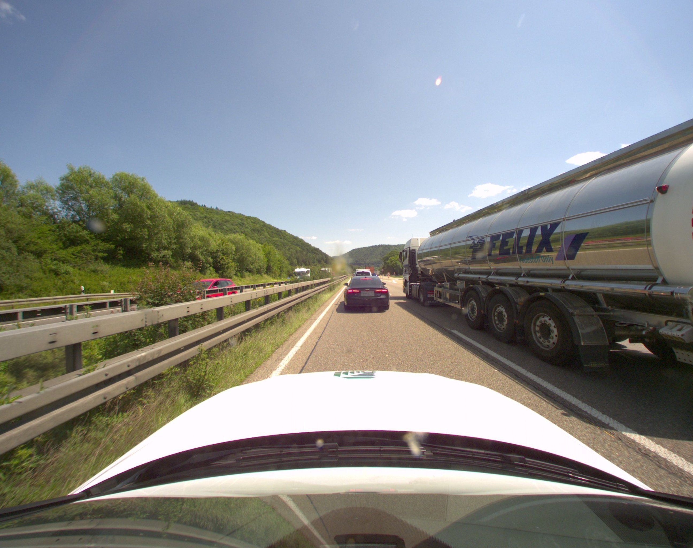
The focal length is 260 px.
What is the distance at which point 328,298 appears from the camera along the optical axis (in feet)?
51.2

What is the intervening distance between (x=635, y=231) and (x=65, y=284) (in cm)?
3146

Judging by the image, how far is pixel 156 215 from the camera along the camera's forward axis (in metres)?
30.4

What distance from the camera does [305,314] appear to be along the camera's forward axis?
29.6 ft

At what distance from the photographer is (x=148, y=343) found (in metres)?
3.43

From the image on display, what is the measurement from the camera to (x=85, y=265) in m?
23.9

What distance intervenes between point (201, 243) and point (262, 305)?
139 ft

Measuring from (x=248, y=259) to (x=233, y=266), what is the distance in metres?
7.58

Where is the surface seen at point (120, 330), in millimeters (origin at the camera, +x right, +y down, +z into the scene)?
(-2407, 595, 2708)

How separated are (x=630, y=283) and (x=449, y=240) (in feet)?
18.6

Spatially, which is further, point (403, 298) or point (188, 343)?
point (403, 298)

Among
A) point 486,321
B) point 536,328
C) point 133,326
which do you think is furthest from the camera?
point 486,321

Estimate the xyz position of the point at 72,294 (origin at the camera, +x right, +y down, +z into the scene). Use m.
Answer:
(-22.17, 1.70, 20.61)

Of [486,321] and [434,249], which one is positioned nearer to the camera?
[486,321]

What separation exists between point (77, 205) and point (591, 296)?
3942cm

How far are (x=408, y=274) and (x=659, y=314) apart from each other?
37.8 ft

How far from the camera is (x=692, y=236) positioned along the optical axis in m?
2.58

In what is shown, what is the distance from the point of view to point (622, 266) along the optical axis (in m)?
3.33

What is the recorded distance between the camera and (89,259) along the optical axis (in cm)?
2425

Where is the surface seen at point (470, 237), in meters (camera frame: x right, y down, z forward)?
(3.37, -0.97, 7.32)

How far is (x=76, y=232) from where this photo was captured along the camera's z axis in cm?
2452

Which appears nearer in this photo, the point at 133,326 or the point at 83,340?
the point at 83,340

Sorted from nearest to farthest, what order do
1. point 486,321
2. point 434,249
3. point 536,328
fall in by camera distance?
1. point 536,328
2. point 486,321
3. point 434,249
